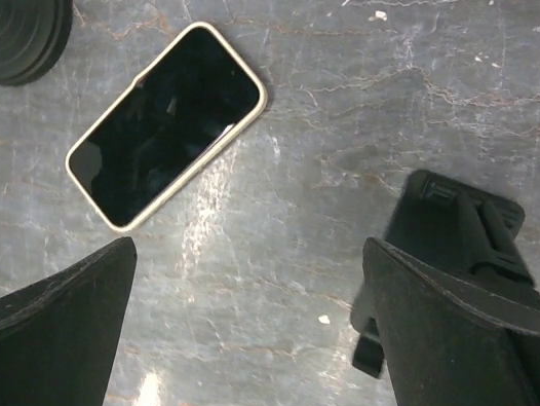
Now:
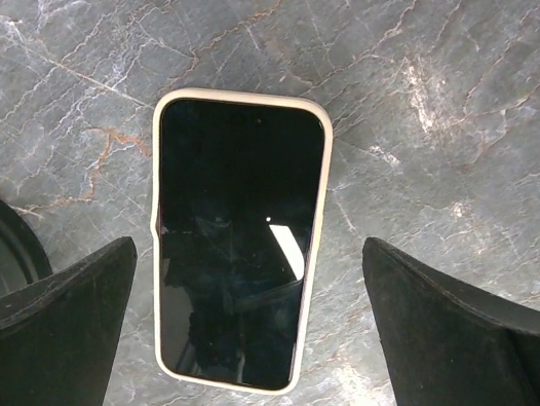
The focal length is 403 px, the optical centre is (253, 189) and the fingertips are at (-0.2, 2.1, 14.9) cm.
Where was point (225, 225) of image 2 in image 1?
[171, 110]
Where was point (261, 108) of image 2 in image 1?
[239, 68]
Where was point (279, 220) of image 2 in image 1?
[198, 129]
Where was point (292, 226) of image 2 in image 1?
[201, 139]
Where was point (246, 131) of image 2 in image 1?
[223, 73]
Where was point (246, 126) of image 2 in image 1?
[224, 71]
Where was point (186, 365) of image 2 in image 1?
[80, 170]
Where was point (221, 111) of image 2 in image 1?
[220, 53]
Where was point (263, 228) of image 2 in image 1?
[186, 126]
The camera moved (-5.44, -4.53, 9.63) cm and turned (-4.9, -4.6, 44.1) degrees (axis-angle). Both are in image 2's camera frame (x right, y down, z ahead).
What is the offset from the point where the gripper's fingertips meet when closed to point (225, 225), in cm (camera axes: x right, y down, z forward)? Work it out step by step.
Match in image 1: (171, 110)
Lens distortion: small
With the camera's turn undone = (171, 110) rotated by (4.9, 4.6, -44.1) degrees = (156, 146)
Shift in y = 146 − 225 = -79 px
Pixels from centre = 146 − 189 = -43 px
Depth = (focal length × move down − pixels from centre × move ahead) ÷ shift = (403 × (-4.53) − (-43) × 9.63) ÷ (-79) = (-1825.59 − (-414.09)) ÷ (-79) = -1411.5 ÷ (-79) = 17.9 cm
Right of the camera = (x − centre x) × depth ÷ focal length = (225 − 253) × 17.9 ÷ 403 = -1.2 cm
Down from the camera = (y − centre y) × depth ÷ focal length = (225 − 189) × 17.9 ÷ 403 = 1.6 cm
Offset = (right, down, depth) − fingertips = (-1.2, 1.6, 17.9) − (-0.2, 2.1, 14.9) = (-1.0, -0.5, 3.0) cm
Between the fingers? no
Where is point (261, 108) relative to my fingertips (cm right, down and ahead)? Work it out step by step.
Match in image 1: (239, 68)
Lens distortion: small
With the camera's turn undone = (239, 68) rotated by (4.9, 4.6, -44.1) degrees = (174, 67)
Shift in x = 174 − 261 = -87 px
Pixels from centre = 174 − 253 = -79 px
Depth = (focal length × move right − pixels from centre × move ahead) ÷ shift = (403 × (-5.44) − (-79) × 9.63) ÷ (-87) = (-2192.32 − (-760.77)) ÷ (-87) = -1431.55 ÷ (-87) = 16.5 cm
Right of the camera = (x − centre x) × depth ÷ focal length = (261 − 253) × 16.5 ÷ 403 = 0.3 cm
Down from the camera = (y − centre y) × depth ÷ focal length = (108 − 189) × 16.5 ÷ 403 = -3.3 cm
Offset = (right, down, depth) − fingertips = (0.3, -3.3, 16.5) − (-0.2, 2.1, 14.9) = (0.5, -5.4, 1.6) cm
Between the fingers? no
